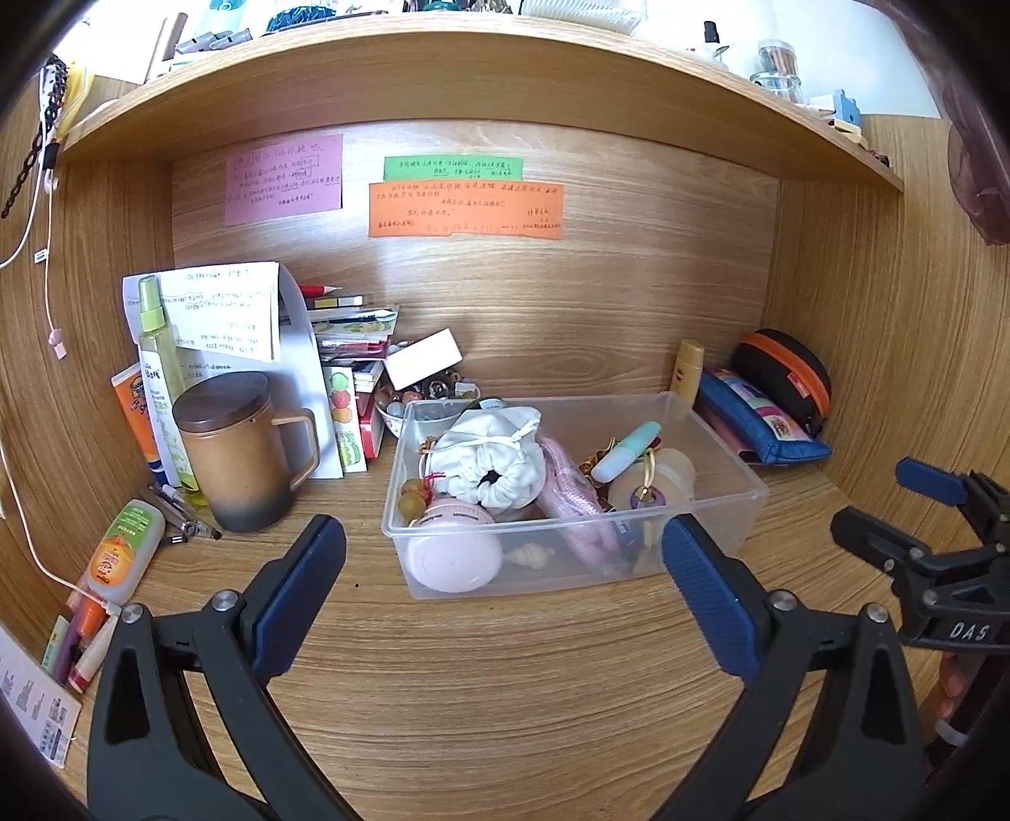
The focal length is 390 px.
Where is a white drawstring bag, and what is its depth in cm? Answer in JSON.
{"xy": [489, 460], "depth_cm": 22.7}
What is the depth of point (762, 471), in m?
0.37
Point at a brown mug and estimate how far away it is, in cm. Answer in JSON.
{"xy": [226, 420], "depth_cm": 22.2}
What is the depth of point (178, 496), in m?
0.28
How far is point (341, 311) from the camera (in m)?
0.34
